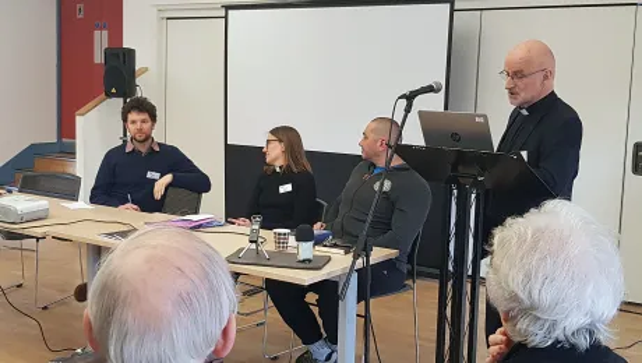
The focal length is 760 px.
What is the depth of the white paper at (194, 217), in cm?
363.9
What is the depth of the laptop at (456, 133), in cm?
254.1
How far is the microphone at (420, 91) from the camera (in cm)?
276.7
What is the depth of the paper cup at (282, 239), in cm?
307.4
